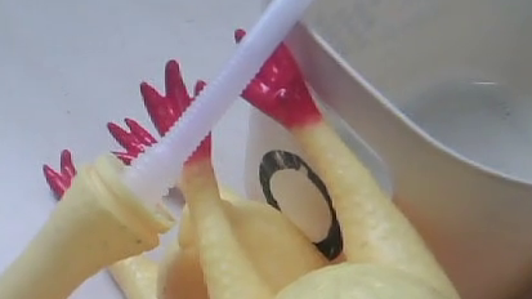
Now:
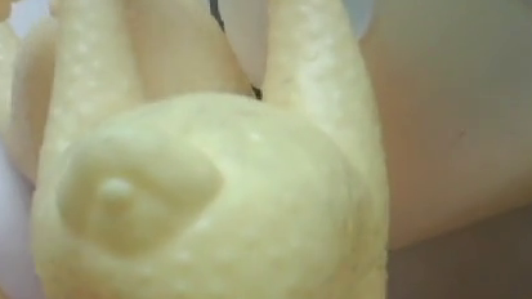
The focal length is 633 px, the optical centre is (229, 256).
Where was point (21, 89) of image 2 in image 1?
[163, 287]
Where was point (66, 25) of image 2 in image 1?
[201, 244]
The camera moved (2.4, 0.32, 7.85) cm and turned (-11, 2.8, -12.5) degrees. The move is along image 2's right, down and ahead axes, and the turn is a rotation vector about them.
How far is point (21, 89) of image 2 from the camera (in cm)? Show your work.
In image 1: (163, 287)
Lens distortion: small
Without the rotation = (163, 287) rotated by (11, -2.8, 12.5) degrees = (139, 147)
Shift in x = 139 - 21 = 118 px
Pixels from centre = 139 - 229 = -90 px
Depth = (focal length * move right - pixels from centre * move ahead) / shift = (633 * 2.4 - (-90) * 7.85) / 118 = (1519.2 - (-706.5)) / 118 = 2225.7 / 118 = 18.9 cm
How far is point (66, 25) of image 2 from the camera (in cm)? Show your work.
In image 1: (201, 244)
Lens distortion: small
Without the rotation = (201, 244) rotated by (11, -2.8, 12.5) degrees = (186, 112)
Shift in x = 186 - 66 = 120 px
Pixels from centre = 186 - 229 = -43 px
Depth = (focal length * move right - pixels from centre * move ahead) / shift = (633 * 2.4 - (-43) * 7.85) / 120 = (1519.2 - (-337.55)) / 120 = 1856.75 / 120 = 15.5 cm
